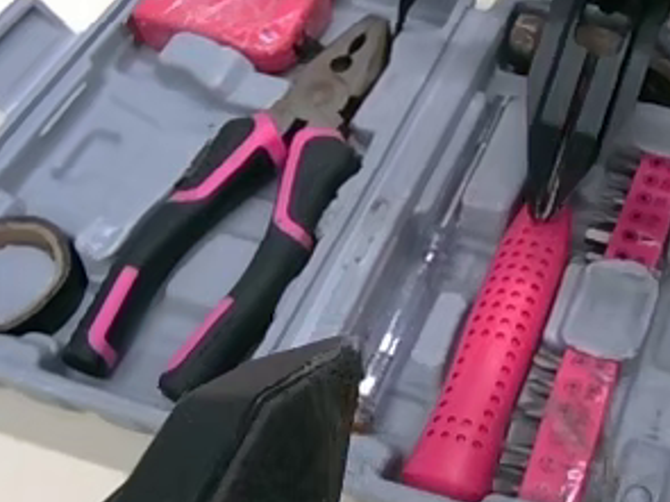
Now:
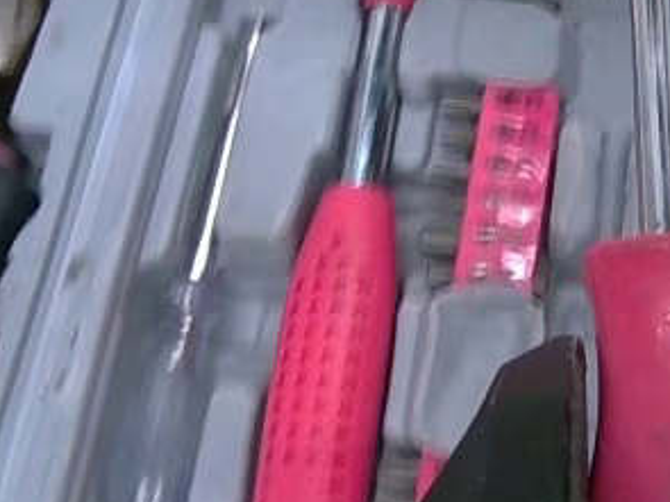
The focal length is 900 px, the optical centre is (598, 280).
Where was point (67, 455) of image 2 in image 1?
[352, 301]
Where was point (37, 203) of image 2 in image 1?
[358, 169]
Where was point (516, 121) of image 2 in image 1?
[660, 176]
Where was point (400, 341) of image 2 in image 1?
[563, 288]
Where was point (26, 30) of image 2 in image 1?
[371, 77]
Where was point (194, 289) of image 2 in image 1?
[440, 235]
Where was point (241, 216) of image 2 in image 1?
[478, 199]
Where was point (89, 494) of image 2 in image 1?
[357, 329]
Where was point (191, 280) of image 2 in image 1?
[440, 228]
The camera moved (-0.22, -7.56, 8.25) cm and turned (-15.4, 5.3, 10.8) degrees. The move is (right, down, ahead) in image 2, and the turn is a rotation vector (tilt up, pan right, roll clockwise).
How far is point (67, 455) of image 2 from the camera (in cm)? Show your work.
Match in image 1: (352, 301)
Lens distortion: too large to triangulate
Depth: about 15.6 cm
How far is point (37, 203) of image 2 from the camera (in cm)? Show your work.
Match in image 1: (358, 169)
Lens distortion: too large to triangulate
Depth: about 17.7 cm
